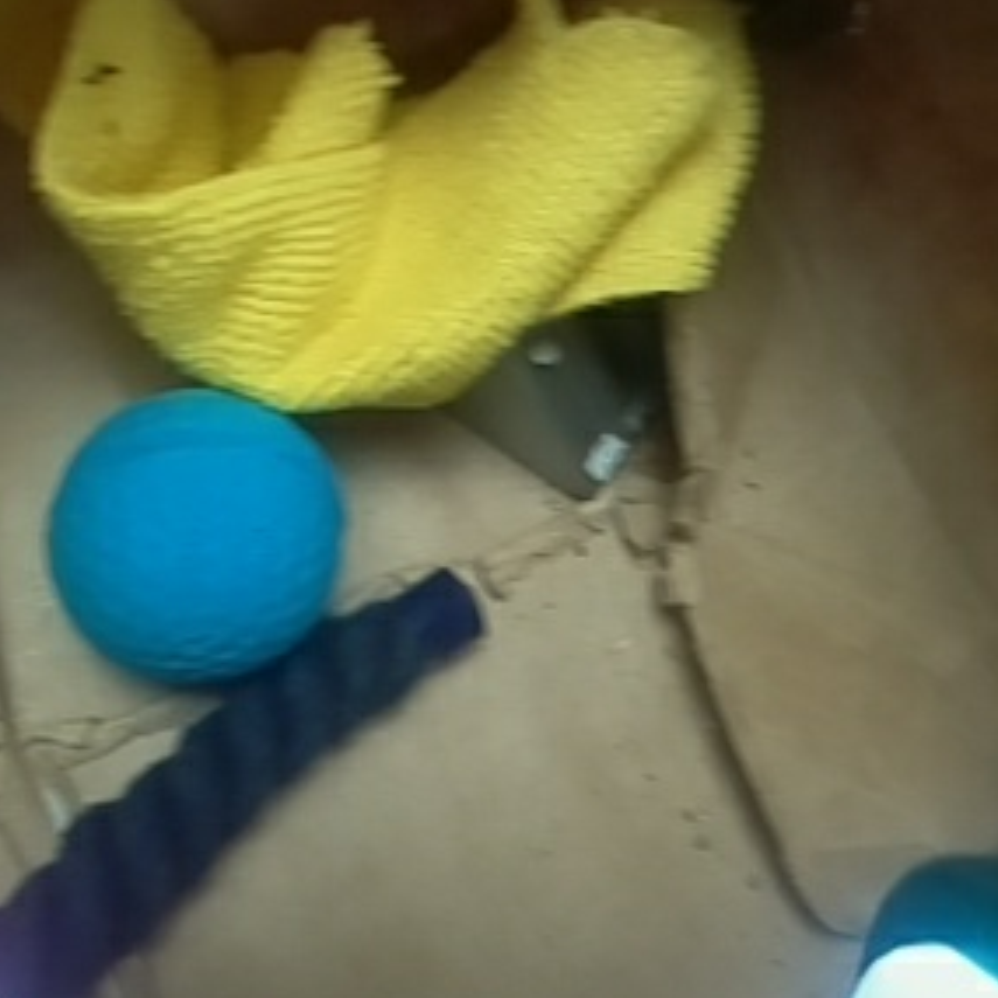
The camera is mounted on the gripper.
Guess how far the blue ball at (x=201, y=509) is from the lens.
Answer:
0.157 metres.
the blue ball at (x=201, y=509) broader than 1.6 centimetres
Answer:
Yes.
